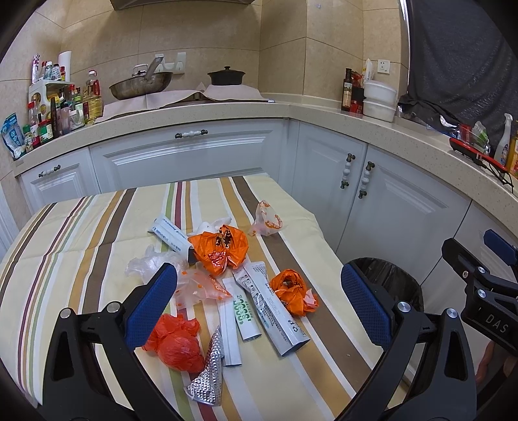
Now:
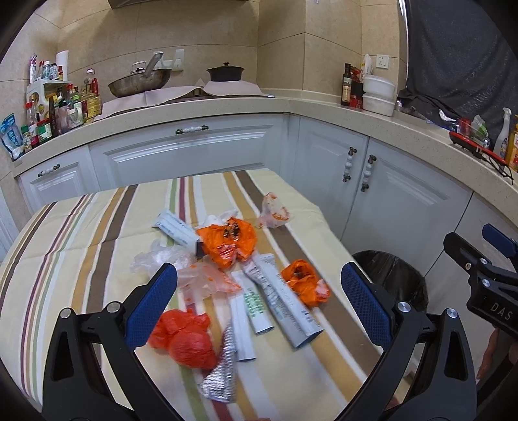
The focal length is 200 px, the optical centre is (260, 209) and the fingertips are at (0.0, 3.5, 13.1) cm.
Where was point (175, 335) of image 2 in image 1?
[164, 339]
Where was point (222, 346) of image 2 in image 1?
[209, 351]
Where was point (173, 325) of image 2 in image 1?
[162, 329]
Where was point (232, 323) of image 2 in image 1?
[220, 329]
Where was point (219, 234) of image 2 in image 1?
[211, 241]
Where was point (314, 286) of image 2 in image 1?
[302, 296]
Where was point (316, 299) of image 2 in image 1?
[304, 309]
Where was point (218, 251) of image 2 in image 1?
[209, 258]
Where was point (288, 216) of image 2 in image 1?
[281, 225]
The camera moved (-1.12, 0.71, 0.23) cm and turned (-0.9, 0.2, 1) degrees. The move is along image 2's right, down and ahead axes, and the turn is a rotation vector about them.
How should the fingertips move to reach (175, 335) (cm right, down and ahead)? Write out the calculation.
Match in image 1: (164, 339)
Lens distortion: too large to triangulate
Estimated depth ≈ 13.0 cm
Right of the camera ≈ -7.0 cm
Down from the camera ≈ 10.5 cm
Offset = (right, down, depth) - fingertips = (-7.0, 10.5, 13.0) - (0.0, 3.5, 13.1) = (-7.0, 7.0, -0.1) cm
Between the fingers? no
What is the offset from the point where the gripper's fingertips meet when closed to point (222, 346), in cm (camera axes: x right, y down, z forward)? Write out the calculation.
Match in image 1: (209, 351)
Lens distortion: too large to triangulate
Estimated depth ≈ 14.0 cm
Right of the camera ≈ -3.2 cm
Down from the camera ≈ 11.8 cm
Offset = (right, down, depth) - fingertips = (-3.2, 11.8, 14.0) - (0.0, 3.5, 13.1) = (-3.2, 8.3, 0.9) cm
Between the fingers? no
